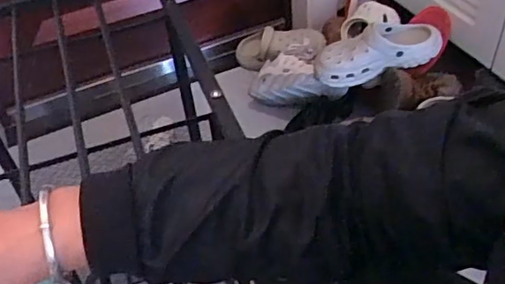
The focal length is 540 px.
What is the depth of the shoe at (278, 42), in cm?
140.2
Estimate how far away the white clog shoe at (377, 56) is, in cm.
115.4
